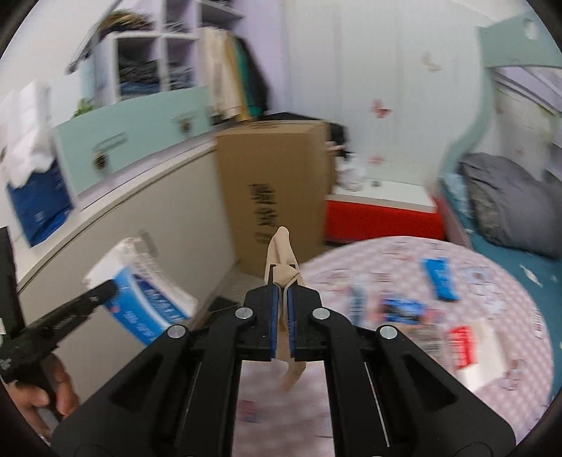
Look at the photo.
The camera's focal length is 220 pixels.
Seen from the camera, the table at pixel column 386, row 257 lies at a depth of 34.7 centimetres.
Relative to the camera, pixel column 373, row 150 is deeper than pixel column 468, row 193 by 40.2 centimetres.
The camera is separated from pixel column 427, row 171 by 122.2 centimetres.
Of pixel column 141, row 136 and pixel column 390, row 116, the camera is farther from pixel column 390, row 116.
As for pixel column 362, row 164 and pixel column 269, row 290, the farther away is pixel column 362, row 164.
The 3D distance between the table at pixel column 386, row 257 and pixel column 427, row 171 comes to 125.0 centimetres.
